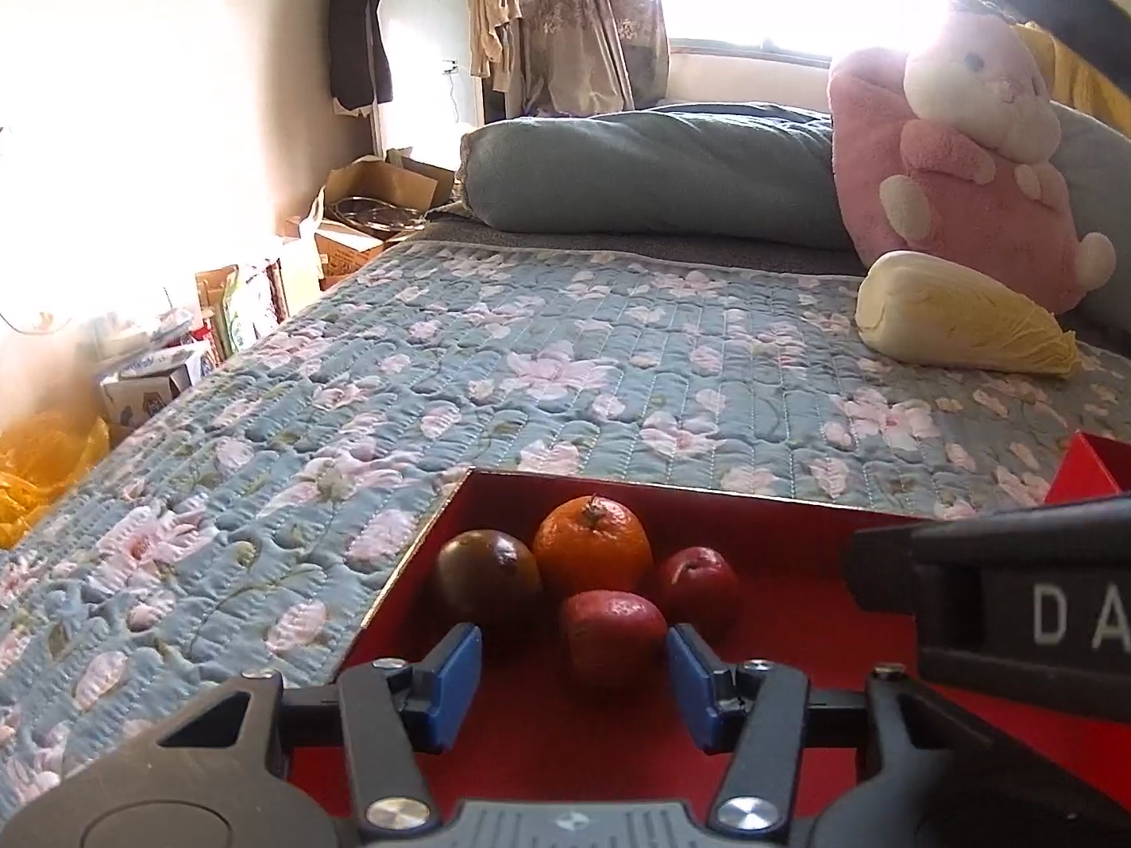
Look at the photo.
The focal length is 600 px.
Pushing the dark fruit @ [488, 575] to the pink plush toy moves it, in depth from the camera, farther
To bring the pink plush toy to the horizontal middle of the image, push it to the left.
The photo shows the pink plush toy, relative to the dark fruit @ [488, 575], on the right.
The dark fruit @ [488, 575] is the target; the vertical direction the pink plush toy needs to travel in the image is down.
